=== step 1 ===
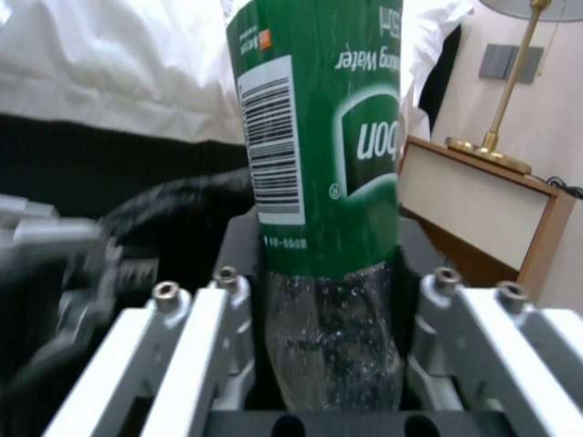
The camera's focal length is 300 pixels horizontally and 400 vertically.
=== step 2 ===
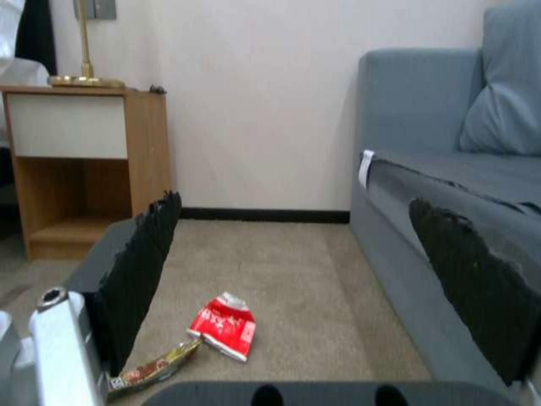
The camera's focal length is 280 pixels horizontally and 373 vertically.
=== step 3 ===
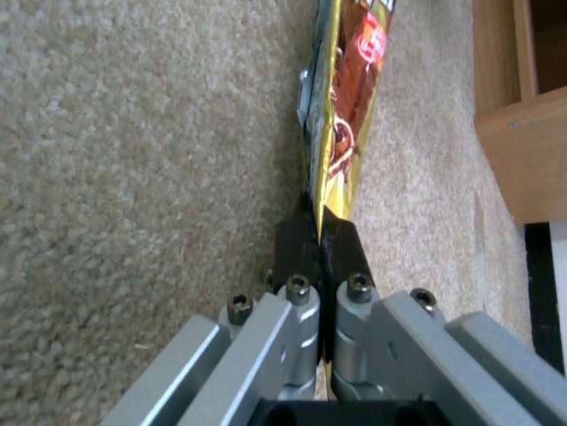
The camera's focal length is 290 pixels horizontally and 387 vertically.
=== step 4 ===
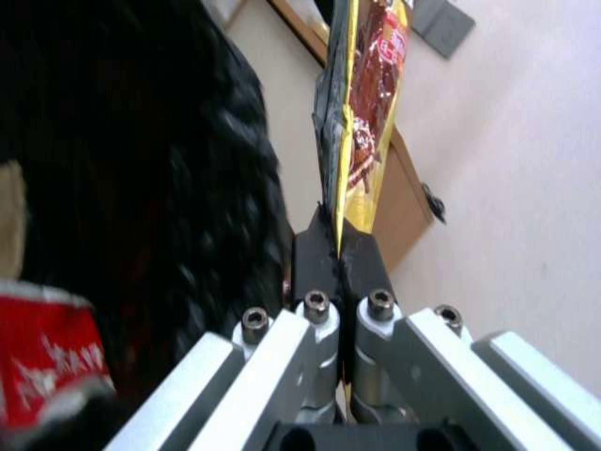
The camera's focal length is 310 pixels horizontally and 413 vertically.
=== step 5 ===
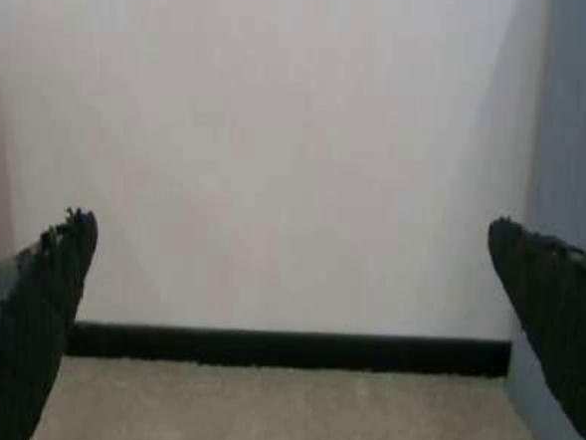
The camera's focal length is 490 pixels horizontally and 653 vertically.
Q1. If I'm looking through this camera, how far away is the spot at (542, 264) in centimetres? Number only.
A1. 11.1

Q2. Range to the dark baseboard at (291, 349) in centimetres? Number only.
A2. 80.1

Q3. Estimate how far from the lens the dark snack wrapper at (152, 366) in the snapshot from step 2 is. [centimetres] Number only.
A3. 54.9

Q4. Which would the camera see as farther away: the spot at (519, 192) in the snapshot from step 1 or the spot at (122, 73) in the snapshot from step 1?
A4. spot at (519, 192) in the snapshot from step 1

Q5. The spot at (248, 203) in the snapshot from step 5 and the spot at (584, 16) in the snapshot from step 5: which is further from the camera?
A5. spot at (248, 203) in the snapshot from step 5

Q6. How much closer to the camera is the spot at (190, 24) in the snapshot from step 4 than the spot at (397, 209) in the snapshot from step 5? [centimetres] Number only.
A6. 57.2

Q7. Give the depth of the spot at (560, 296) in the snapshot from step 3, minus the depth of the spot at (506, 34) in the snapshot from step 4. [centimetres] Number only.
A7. -11.0

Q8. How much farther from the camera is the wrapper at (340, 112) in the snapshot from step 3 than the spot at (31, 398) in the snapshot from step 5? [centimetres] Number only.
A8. 6.4

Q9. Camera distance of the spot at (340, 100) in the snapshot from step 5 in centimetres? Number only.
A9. 73.7

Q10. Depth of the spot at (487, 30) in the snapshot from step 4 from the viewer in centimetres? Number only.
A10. 72.5

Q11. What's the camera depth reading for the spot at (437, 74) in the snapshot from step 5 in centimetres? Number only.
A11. 73.3

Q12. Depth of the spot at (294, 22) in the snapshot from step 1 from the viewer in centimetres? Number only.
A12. 7.7

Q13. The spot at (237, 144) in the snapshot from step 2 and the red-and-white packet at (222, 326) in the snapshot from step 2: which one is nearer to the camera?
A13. red-and-white packet at (222, 326) in the snapshot from step 2

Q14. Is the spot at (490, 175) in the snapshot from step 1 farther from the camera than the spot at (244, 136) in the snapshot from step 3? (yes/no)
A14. yes

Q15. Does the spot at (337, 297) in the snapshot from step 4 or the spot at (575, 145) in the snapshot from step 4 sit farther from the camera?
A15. spot at (575, 145) in the snapshot from step 4

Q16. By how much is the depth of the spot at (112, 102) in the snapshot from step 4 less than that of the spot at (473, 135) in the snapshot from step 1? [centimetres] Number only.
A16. 89.1

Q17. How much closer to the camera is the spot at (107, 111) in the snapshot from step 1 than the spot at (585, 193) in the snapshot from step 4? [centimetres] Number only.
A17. 13.8

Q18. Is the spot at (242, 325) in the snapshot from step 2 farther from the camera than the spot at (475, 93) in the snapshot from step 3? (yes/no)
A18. yes

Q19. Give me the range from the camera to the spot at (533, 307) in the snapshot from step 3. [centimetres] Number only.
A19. 60.9

